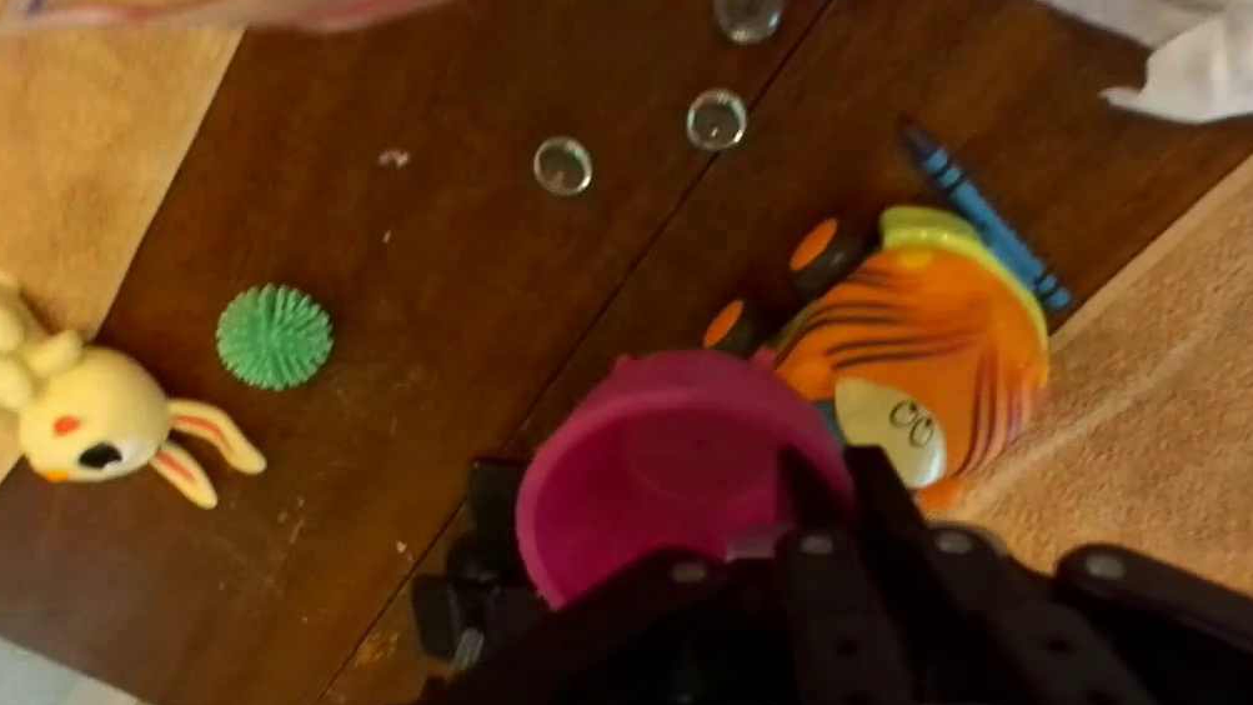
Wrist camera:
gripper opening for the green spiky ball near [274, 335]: 39 millimeters
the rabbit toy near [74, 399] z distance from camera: 352 millimeters
